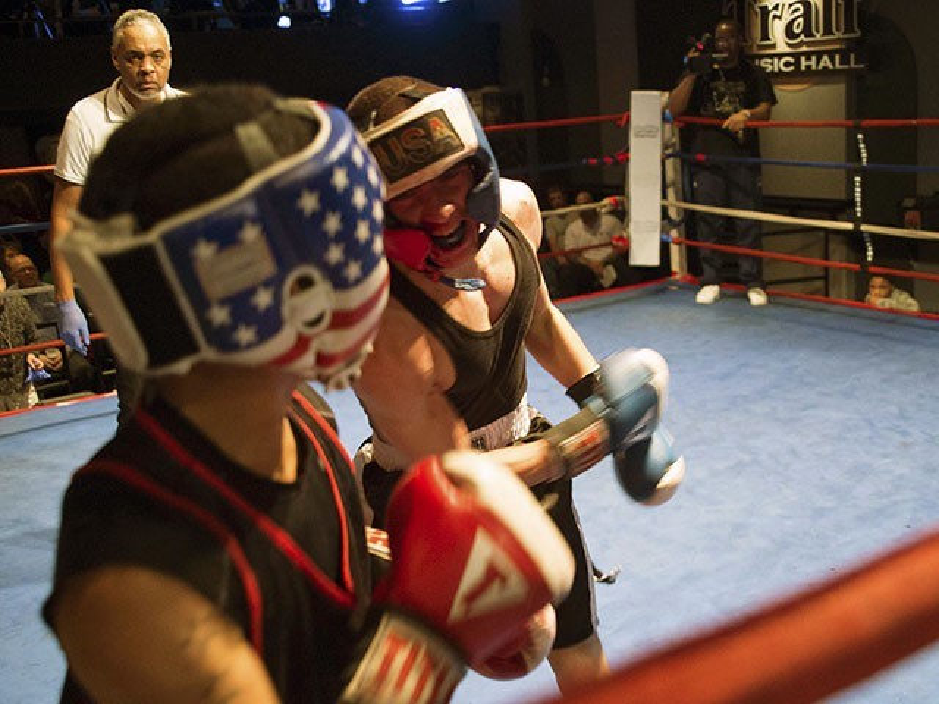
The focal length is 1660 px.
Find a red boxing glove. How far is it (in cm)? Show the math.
Pixel: (473, 553)
Endpoints: (426, 459), (515, 641)
Apparent size = sqrt((515 - 426)^2 + (641 - 459)^2) = 203 px
Physical size: about 23.5 cm
Distance = focal length * physical size / apparent size = 1660 * 23.5 / 203 = 192.2 cm
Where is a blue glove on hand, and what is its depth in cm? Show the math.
Pixel: (74, 326)
Endpoints: (65, 301), (82, 354)
Apparent size = sqrt((82 - 65)^2 + (354 - 301)^2) = 56 px
Physical size: about 14.5 cm
Distance = focal length * physical size / apparent size = 1660 * 14.5 / 56 = 429.8 cm
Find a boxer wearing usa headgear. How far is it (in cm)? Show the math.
Pixel: (492, 341)
Endpoints: (382, 81), (606, 671)
Apparent size = sqrt((606 - 382)^2 + (671 - 81)^2) = 631 px
Physical size: about 102.0 cm
Distance = focal length * physical size / apparent size = 1660 * 102.0 / 631 = 268.3 cm
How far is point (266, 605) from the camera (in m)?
1.83
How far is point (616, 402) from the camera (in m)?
2.67
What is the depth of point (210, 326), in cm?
177.6
